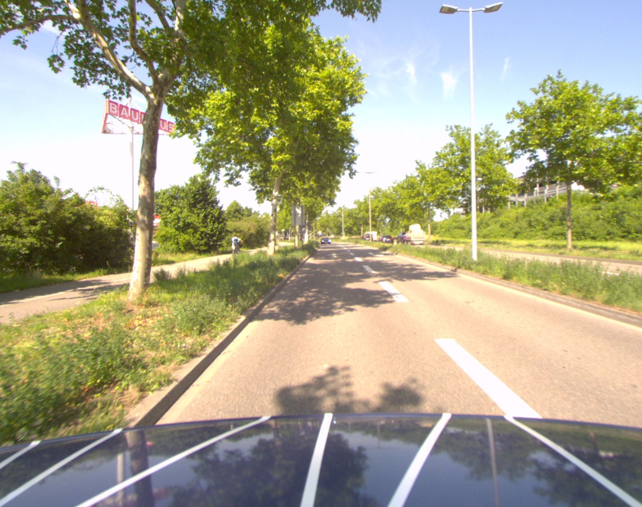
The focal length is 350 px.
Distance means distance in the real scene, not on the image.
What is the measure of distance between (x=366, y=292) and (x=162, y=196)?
23741mm

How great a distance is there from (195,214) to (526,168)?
2494 cm

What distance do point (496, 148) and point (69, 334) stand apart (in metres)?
40.0

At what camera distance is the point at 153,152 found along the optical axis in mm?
6451

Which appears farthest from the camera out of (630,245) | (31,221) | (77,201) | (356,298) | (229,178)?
(630,245)

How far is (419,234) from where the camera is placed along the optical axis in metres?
42.9

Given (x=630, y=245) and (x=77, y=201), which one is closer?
(x=77, y=201)

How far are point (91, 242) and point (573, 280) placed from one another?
17.5 meters

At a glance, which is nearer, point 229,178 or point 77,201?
point 77,201

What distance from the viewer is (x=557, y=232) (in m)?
37.8

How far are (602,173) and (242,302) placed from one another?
21579mm

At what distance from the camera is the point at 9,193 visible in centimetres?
1314

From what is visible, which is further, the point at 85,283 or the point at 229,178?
the point at 229,178

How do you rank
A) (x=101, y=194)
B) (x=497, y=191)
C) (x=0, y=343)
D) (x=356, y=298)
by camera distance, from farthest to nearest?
1. (x=497, y=191)
2. (x=101, y=194)
3. (x=356, y=298)
4. (x=0, y=343)

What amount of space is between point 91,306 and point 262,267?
259 inches

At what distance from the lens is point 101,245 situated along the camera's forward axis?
627 inches

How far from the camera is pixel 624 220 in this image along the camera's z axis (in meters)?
30.8

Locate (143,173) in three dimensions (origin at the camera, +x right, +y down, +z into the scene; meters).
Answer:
(-3.21, -1.48, 6.41)

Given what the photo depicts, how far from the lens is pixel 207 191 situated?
94.6 feet

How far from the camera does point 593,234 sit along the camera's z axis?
31895mm

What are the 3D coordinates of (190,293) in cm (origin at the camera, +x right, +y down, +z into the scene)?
(-347, 104, 953)

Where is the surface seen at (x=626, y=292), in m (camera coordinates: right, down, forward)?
(5.50, 0.69, 6.17)

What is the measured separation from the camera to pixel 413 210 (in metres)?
64.8
